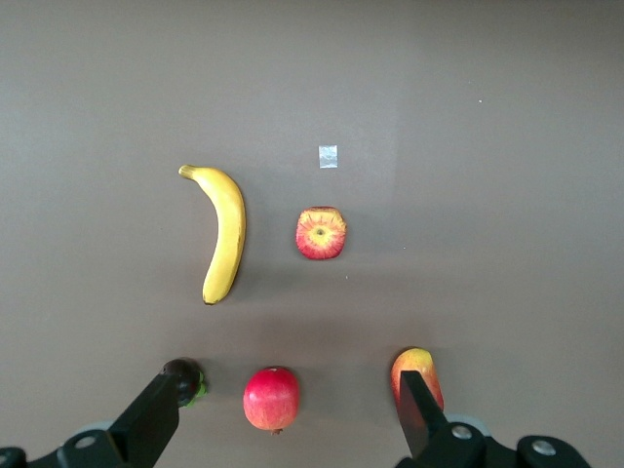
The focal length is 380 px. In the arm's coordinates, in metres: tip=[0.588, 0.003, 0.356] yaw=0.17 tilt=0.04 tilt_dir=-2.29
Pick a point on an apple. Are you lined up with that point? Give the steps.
Apple: pixel (321, 234)
Spot straight below the gripper: (314, 260)
Gap right in the image: about 0.010 m
Gap up in the image: about 0.034 m
Image right, in the arm's axes = (cos(yaw), sin(yaw)) = (cos(0.17), sin(0.17)) = (0.986, 0.169)
Image up, in the arm's axes = (-sin(yaw), cos(yaw)) = (-0.169, 0.986)
Move = gap right * image right + gap up * image up = 0.010 * (0.986, 0.169) + 0.034 * (-0.169, 0.986) = (0.004, 0.035) m
New position = tip + move = (0.588, 0.003) + (0.004, 0.035) = (0.592, 0.038) m
Distance to move = sqrt(0.004^2 + 0.035^2) = 0.035 m
Lined up (within 0.02 m)? 0.035 >= 0.02, so no
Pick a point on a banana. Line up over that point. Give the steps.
Banana: pixel (225, 234)
Spot straight below the gripper: (314, 260)
Gap right in the image: about -0.114 m
Gap up in the image: about 0.034 m
Image right, in the arm's axes = (cos(yaw), sin(yaw)) = (cos(0.17), sin(0.17)) = (0.986, 0.169)
Image up, in the arm's axes = (-sin(yaw), cos(yaw)) = (-0.169, 0.986)
Move = gap right * image right + gap up * image up = -0.114 * (0.986, 0.169) + 0.034 * (-0.169, 0.986) = (-0.118, 0.014) m
New position = tip + move = (0.588, 0.003) + (-0.118, 0.014) = (0.470, 0.017) m
Distance to move = sqrt((-0.118)^2 + 0.014^2) = 0.119 m
Lined up before moving (within 0.02 m)? 0.119 >= 0.02, so no
